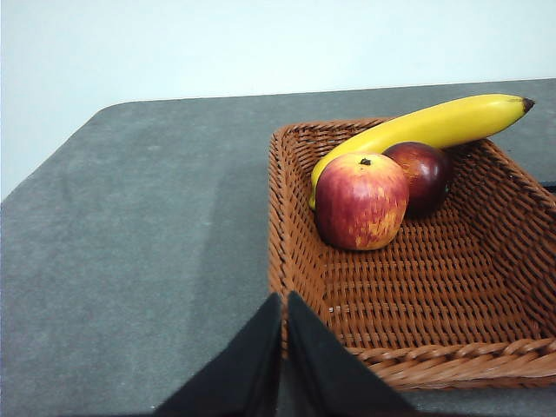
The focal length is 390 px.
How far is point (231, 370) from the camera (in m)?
0.079
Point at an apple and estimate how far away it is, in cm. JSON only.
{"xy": [360, 202], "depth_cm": 27.6}
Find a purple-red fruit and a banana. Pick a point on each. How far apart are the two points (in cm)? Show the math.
Purple-red fruit: pixel (421, 176), depth ≈ 31.8 cm
Banana: pixel (426, 130), depth ≈ 34.9 cm
Difference across the image ≈ 4.5 cm
Depth difference = 34.9 − 31.8 = 3.1 cm
Total distance = √(difference across the image² + depth difference²) = √(4.5² + 3.1²) = 5.5 cm
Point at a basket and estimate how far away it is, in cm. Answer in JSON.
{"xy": [434, 348], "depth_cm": 18.7}
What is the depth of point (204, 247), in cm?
34.3
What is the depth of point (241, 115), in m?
0.623
